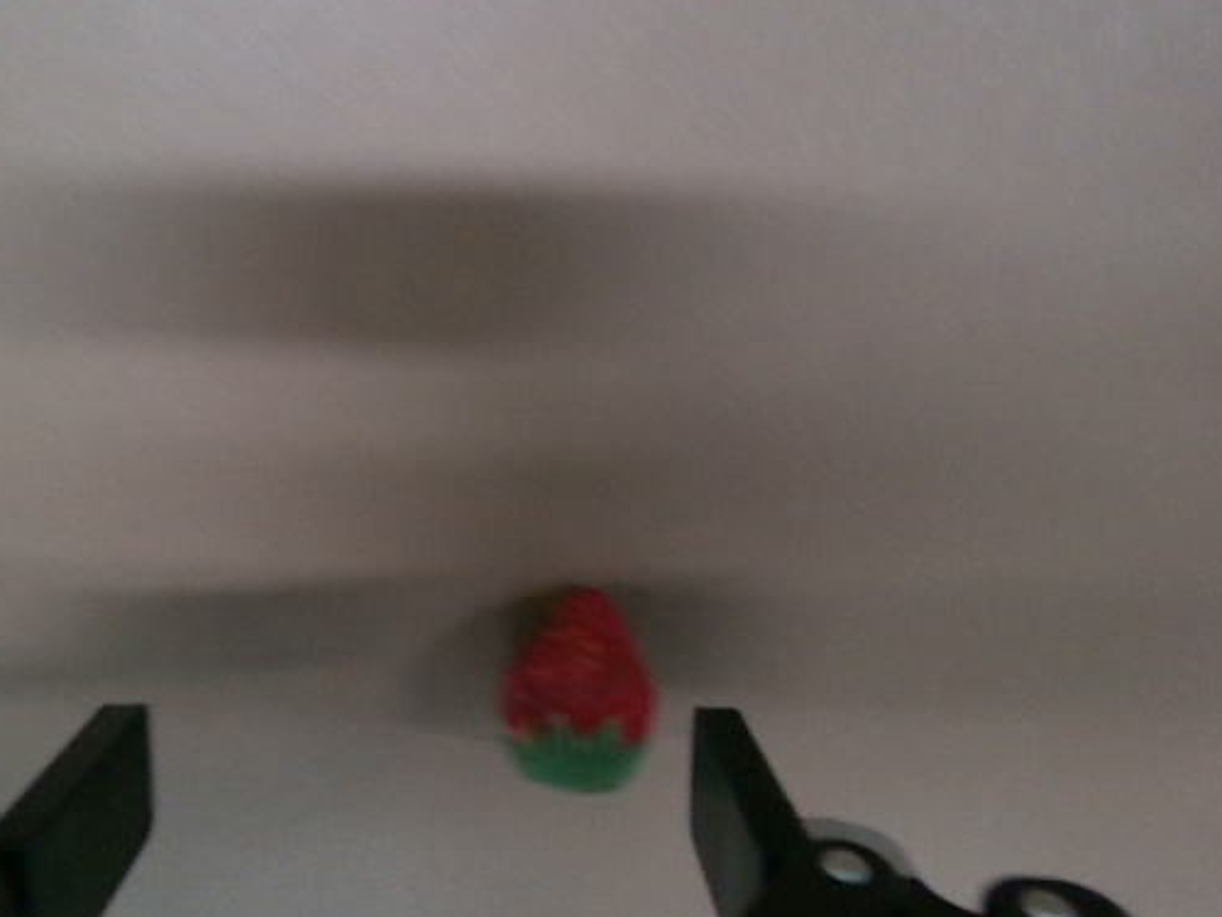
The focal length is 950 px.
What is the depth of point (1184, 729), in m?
0.232
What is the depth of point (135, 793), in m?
0.146
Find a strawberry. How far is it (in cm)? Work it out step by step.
Position in the image: (575, 690)
Edge pixels: (554, 783), (607, 597)
Size in the image = sqrt((607 - 554)^2 + (783 - 597)^2) = 193 px
Real size: about 3.8 cm
Depth = focal length * real size / size in the image = 950 * 3.8 / 193 = 18.7 cm
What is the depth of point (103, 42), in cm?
16.3
